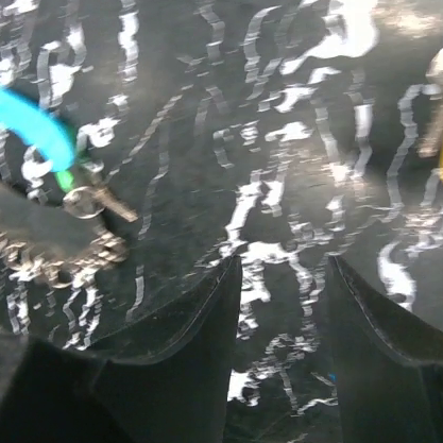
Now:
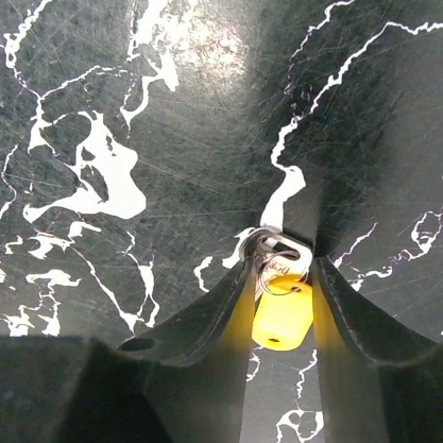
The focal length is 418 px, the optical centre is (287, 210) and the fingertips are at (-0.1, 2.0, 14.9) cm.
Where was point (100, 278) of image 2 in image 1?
[327, 125]
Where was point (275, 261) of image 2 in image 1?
out of view
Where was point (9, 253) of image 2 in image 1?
[260, 111]
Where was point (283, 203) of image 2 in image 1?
out of view
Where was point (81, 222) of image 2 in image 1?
[322, 68]
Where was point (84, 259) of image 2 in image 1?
[316, 106]
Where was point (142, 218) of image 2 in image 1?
[368, 54]
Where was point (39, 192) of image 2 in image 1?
[298, 45]
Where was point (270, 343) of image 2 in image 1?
out of view
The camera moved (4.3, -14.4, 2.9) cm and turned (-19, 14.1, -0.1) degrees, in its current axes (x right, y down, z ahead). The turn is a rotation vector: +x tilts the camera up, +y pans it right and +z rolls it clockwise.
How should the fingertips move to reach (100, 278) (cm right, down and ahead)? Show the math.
Same point in image 1: (327, 125)
Lens distortion: small
With the camera's turn undone = (327, 125) rotated by (19, -14.1, 0.1) degrees = (221, -38)
Shift in y = -38 − 278 = -316 px
Pixels from centre = -38 − 210 = -248 px
Depth = (focal length × move down − pixels from centre × move ahead) ÷ shift = (418 × (-14.4) − (-248) × 2.9) ÷ (-316) = (-6019.2 − (-719.2)) ÷ (-316) = -5300 ÷ (-316) = 16.8 cm
Right of the camera = (x − centre x) × depth ÷ focal length = (100 − 287) × 16.8 ÷ 418 = -7.5 cm
Down from the camera = (y − centre y) × depth ÷ focal length = (278 − 210) × 16.8 ÷ 418 = 2.7 cm
From the fingertips = (right, down, depth) − fingertips = (-7.5, 2.7, 16.8) − (-0.1, 2.0, 14.9) = (-7.4, 0.7, 1.9) cm
Is that point where the fingertips would close? no
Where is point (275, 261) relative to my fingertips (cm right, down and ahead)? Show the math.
Same point in image 1: out of view, so can't triangulate
Estimated depth ≈ 15.0 cm
Right of the camera = (x − centre x) × depth ÷ focal length = (275 − 287) × 15.0 ÷ 418 = -0.4 cm
Down from the camera = (y − centre y) × depth ÷ focal length = (261 − 210) × 15.0 ÷ 418 = 1.8 cm
From the fingertips = (right, down, depth) − fingertips = (-0.4, 1.8, 15.0) − (-0.1, 2.0, 14.9) = (-0.3, -0.2, 0.1) cm
Is that point where the fingertips would close? yes
